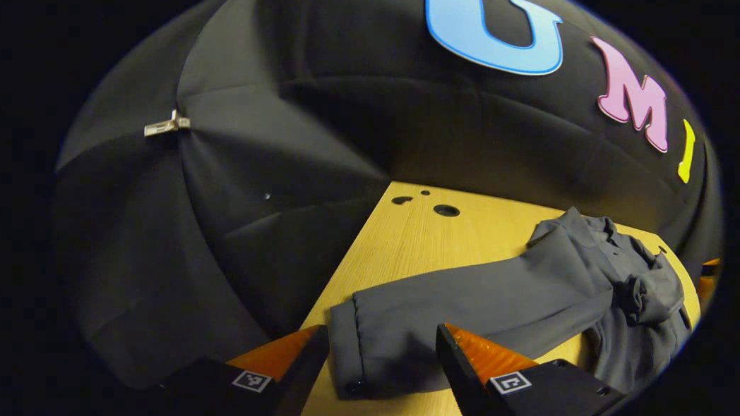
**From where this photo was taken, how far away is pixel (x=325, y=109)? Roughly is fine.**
about 0.44 meters

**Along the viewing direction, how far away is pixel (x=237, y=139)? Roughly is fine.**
about 0.40 meters

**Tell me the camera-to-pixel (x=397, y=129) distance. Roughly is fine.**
about 0.46 meters

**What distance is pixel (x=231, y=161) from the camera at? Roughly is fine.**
about 0.41 meters

